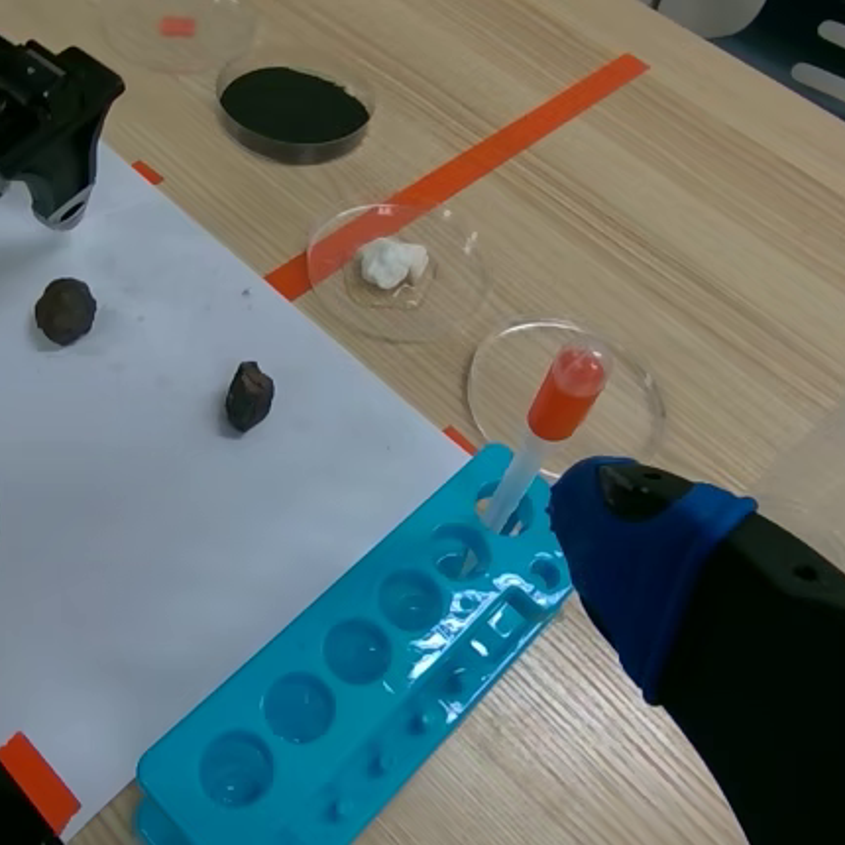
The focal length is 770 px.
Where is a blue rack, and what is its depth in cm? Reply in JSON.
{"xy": [268, 781], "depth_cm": 19.1}
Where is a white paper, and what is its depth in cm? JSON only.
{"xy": [168, 537], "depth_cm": 29.7}
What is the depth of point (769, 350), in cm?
38.5
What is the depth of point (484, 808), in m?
0.26
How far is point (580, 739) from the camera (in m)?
0.28
